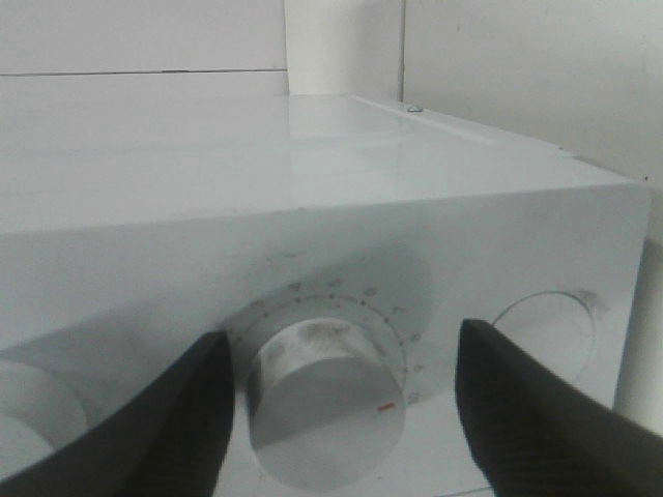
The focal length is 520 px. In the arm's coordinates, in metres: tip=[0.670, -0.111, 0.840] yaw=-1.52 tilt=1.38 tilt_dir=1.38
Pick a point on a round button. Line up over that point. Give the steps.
Round button: at (544, 331)
Spot straight below the gripper: (333, 364)
Error right in the image ≈ -0.005 m, after correcting for the viewing angle (in raw pixels, the point is right of the landing spot)
Error up in the image ≈ 0.002 m
Image right, in the arm's axes = (cos(yaw), sin(yaw)) = (cos(-1.52), sin(-1.52)) = (0.051, -0.999)
Image up, in the arm's axes = (-sin(yaw), cos(yaw)) = (0.999, 0.051)
Move = error right * image right + error up * image up = -0.005 * (0.051, -0.999) + 0.002 * (0.999, 0.051) = (0.002, 0.005) m
Goal = tip + move = (0.670, -0.111) + (0.002, 0.005) = (0.672, -0.106) m
Length of the move = sqrt(0.002^2 + 0.005^2) = 0.005 m
Lined up before moving (within 0.02 m)? 0.005 < 0.02, so yes
